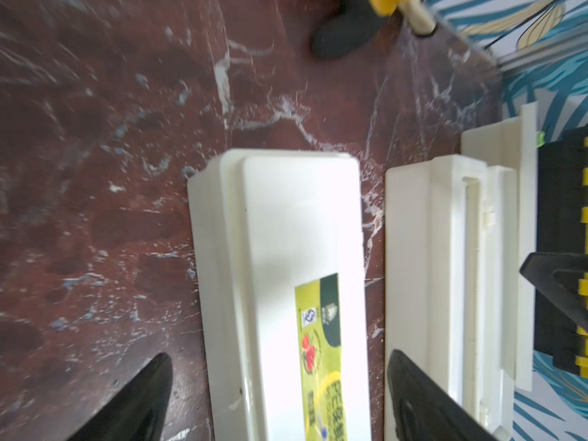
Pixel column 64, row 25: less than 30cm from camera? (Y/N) Y
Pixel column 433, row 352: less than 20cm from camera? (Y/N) N
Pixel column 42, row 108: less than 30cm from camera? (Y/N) Y
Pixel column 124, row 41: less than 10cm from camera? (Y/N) N
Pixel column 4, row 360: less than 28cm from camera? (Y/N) Y
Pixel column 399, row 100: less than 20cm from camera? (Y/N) N
